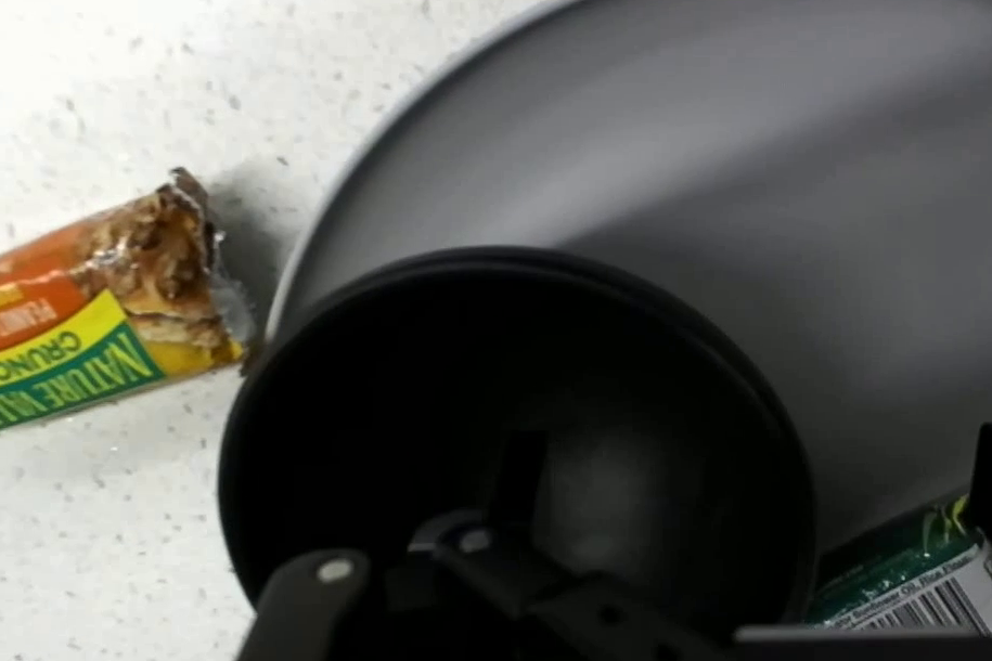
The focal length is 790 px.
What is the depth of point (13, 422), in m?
0.204
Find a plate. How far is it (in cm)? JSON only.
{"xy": [887, 206], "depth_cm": 19.2}
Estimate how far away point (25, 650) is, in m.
0.265
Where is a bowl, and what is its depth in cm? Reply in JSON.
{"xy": [628, 475], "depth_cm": 20.6}
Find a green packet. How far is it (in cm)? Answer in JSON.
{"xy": [920, 584], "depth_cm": 20.4}
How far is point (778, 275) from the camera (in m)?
0.200
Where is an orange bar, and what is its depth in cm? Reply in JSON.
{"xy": [64, 325], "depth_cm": 18.9}
